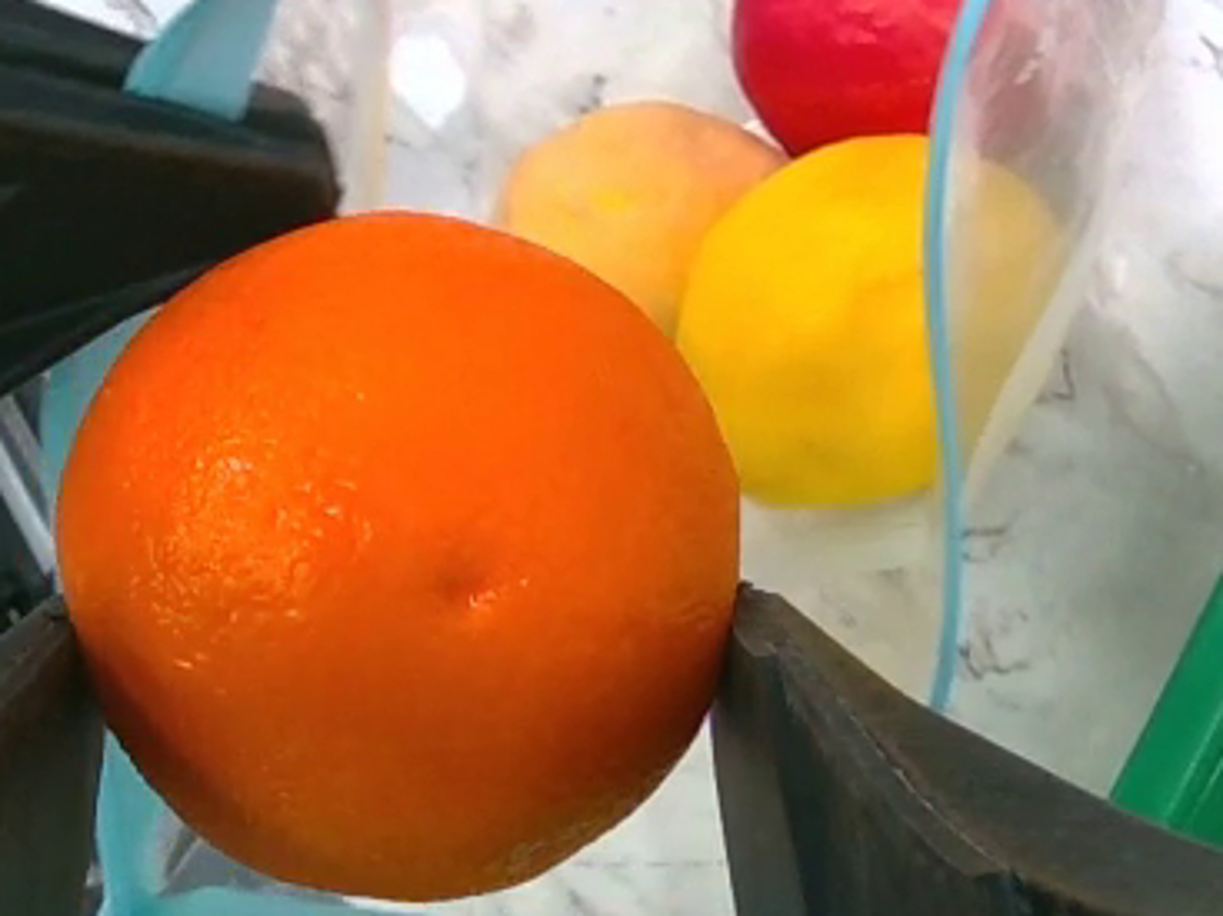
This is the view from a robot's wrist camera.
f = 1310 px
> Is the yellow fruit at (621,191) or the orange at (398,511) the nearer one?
the orange
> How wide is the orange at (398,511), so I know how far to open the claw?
6.5 centimeters
